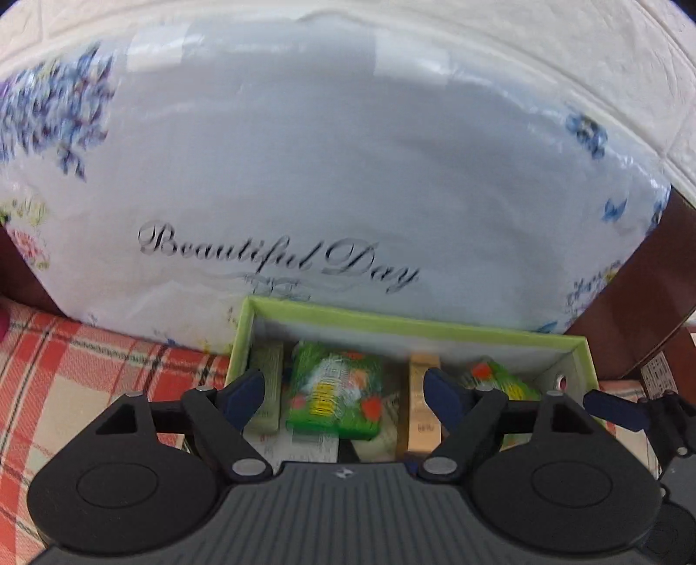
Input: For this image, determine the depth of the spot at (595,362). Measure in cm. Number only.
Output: 27.1
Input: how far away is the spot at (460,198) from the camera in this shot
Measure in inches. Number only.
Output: 5.6
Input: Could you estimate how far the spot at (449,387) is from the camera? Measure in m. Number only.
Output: 0.113
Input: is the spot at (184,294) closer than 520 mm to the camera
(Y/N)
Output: Y.
